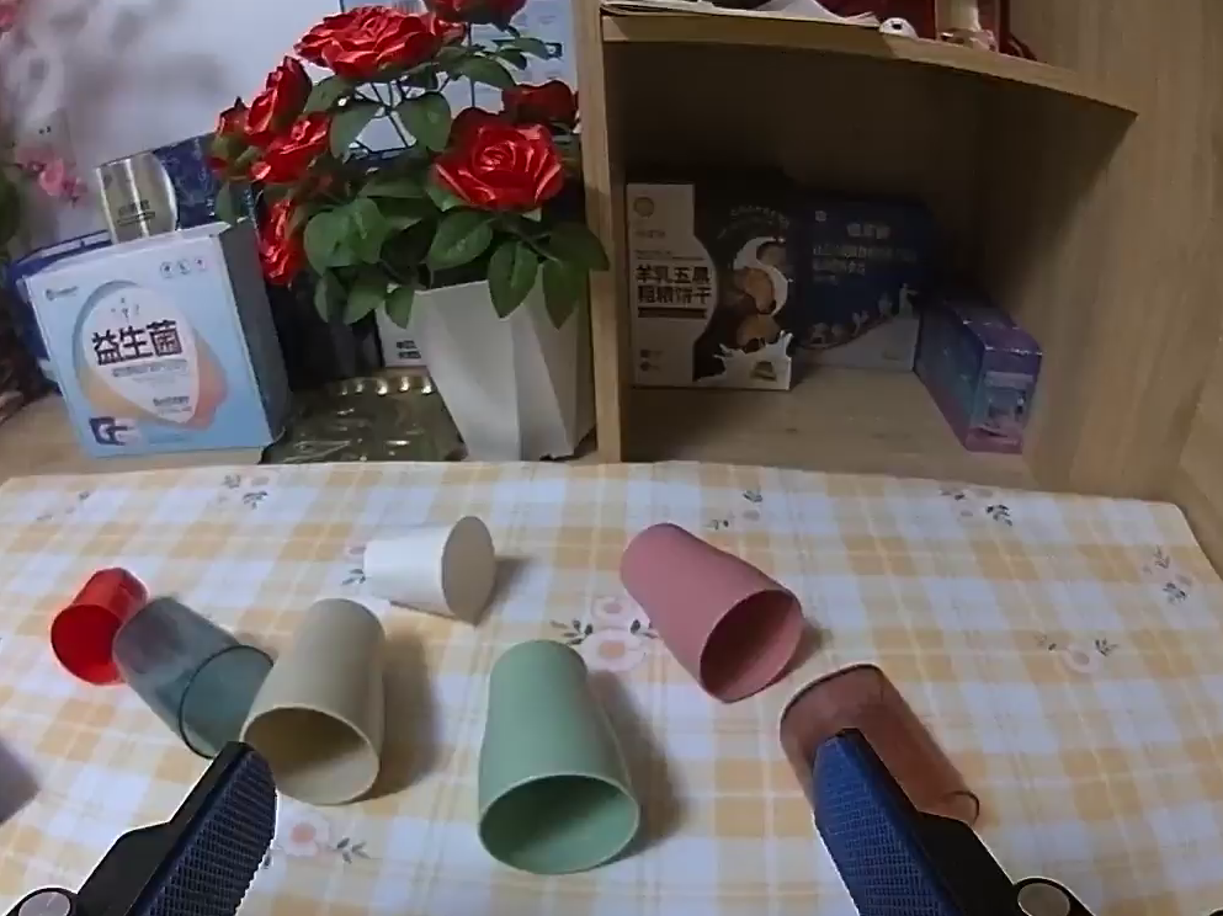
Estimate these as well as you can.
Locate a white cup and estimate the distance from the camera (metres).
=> <434, 569>, 0.451 metres
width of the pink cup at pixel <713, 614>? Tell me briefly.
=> The width of the pink cup at pixel <713, 614> is 0.064 metres.
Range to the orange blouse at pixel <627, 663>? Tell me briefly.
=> I can't spot any orange blouse.
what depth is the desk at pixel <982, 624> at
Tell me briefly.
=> In camera coordinates, the desk at pixel <982, 624> has a depth of 0.445 metres.
